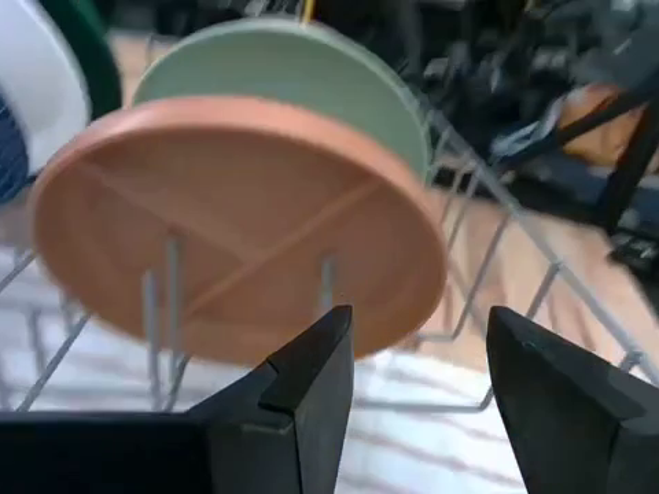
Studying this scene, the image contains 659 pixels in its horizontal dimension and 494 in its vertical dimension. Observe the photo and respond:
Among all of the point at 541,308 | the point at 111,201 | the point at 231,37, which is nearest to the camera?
the point at 111,201

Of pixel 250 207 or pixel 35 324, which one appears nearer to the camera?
pixel 250 207

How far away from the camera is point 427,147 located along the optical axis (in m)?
0.286

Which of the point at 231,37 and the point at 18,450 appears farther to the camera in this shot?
the point at 231,37

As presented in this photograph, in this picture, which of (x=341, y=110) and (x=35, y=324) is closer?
(x=341, y=110)

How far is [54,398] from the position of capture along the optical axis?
11.61 inches

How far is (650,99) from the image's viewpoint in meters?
0.596

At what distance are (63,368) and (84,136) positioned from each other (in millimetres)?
225

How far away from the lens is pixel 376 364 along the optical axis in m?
0.364

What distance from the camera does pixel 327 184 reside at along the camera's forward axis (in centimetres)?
18.3

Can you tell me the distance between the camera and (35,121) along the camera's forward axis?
12.94 inches

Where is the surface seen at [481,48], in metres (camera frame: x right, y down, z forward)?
(0.173, -0.226, 0.493)

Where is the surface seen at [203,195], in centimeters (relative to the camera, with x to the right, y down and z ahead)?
(-5.3, -2.2, 19.5)

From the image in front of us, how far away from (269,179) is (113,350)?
226mm

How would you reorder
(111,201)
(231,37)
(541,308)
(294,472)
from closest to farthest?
(294,472)
(111,201)
(231,37)
(541,308)

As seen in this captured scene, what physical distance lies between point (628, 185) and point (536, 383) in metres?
0.726

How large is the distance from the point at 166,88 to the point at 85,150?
0.130 m

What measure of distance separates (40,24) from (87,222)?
213 mm

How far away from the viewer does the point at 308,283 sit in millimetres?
244

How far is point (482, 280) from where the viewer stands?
0.508 metres

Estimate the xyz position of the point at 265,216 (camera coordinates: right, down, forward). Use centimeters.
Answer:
(-2.8, -1.4, 20.3)

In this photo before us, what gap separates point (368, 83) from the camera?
268mm

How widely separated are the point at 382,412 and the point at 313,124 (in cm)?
23.6
